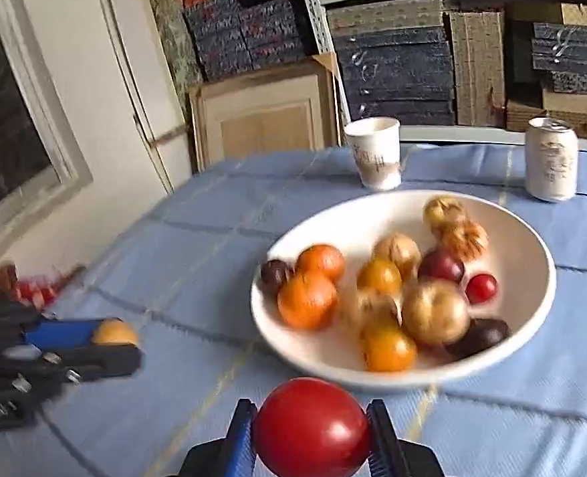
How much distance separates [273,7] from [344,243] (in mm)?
1341

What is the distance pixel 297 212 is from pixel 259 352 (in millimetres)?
246

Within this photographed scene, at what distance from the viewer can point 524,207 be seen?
1.388 feet

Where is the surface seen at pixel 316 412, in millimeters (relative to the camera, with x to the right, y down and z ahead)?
(6, 46, 102)

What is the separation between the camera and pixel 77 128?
4.345 ft

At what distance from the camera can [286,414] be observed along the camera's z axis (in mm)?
102

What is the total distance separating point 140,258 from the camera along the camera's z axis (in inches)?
21.63

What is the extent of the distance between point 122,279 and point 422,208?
1.263 ft

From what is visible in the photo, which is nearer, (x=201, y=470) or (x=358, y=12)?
(x=201, y=470)

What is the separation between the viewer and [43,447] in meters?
0.297

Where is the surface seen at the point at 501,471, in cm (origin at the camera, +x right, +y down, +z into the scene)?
(12.3, 13.3, 19.1)

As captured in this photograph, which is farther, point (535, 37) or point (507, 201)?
point (535, 37)

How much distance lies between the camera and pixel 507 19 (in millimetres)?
1072

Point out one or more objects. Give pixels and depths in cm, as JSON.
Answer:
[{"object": "tan fruit", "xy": [116, 331], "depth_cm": 21.4}, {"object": "red tomato", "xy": [310, 431], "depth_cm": 9.9}, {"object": "bowl", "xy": [531, 247], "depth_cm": 31.2}]

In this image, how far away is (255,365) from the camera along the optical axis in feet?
1.060

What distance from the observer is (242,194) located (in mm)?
647

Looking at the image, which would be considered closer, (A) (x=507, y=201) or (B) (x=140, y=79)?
(A) (x=507, y=201)

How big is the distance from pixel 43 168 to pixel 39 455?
51.98 inches
